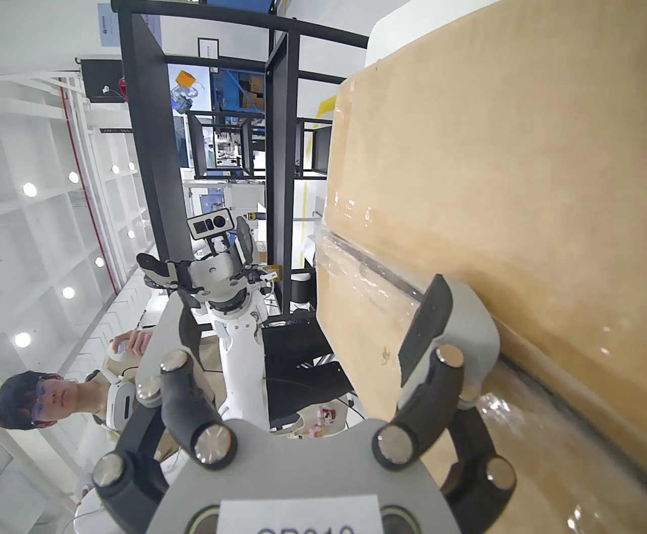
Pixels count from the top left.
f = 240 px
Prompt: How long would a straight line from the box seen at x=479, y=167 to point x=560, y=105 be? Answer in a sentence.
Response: Measured in 3D, the distance from the box seen at x=479, y=167 to point x=560, y=105 is 1.1 inches.

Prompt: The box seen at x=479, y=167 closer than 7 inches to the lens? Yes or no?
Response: Yes

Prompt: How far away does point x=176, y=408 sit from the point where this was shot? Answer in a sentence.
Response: The depth of point x=176, y=408 is 2.4 inches.

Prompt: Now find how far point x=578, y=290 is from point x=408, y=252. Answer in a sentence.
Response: The distance separating point x=408, y=252 and point x=578, y=290 is roughly 2.7 inches.

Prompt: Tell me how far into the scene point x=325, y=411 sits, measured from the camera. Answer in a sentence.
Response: The estimated depth of point x=325, y=411 from the camera is 49.0 inches.

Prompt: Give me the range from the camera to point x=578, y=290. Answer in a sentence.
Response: Along the camera's viewing axis, point x=578, y=290 is 2.7 inches out.

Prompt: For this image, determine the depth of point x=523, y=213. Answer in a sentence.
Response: From where the picture was taken, point x=523, y=213 is about 3.0 inches away.

